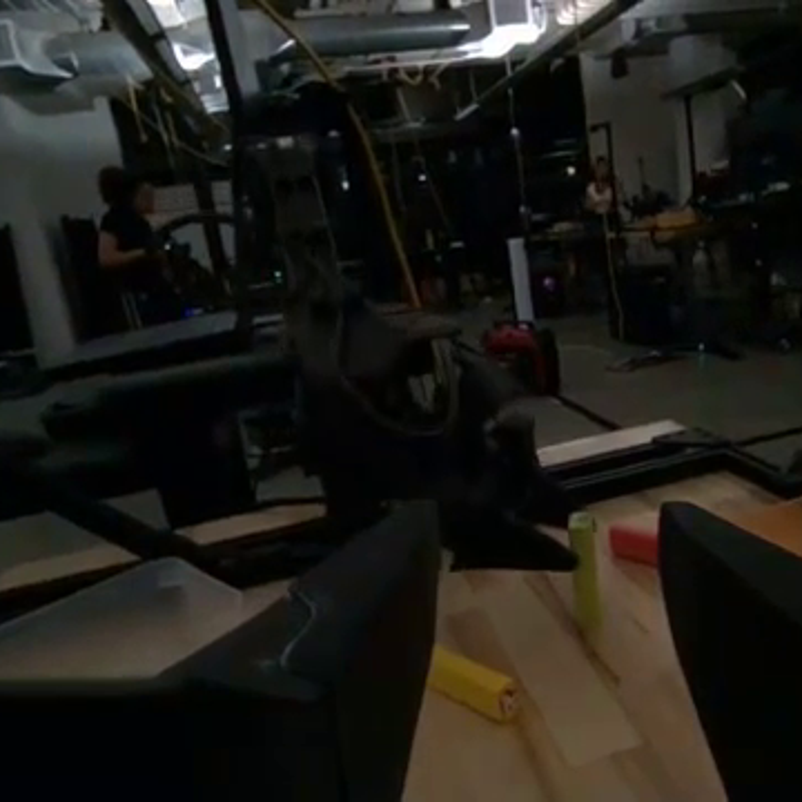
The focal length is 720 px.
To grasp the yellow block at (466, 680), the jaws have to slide left.
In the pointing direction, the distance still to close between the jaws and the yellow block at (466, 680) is 24 centimeters.
